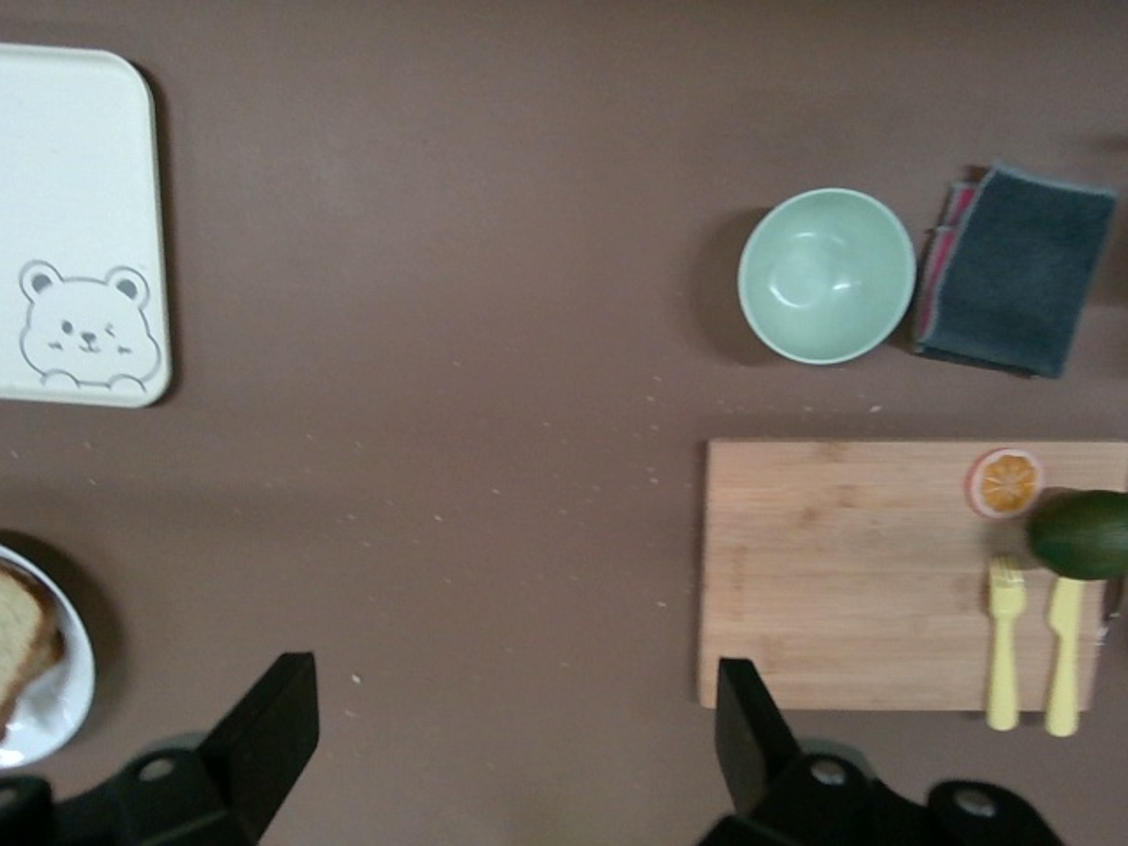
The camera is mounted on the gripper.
Question: Suppose the image were accidentally flipped left-to-right. On which side of centre would the pale green bowl located at (829, 265) then be, left or right?
Answer: left

Question: Which side of the frame, right or left, holds the plate located at (48, 714)?
Answer: left

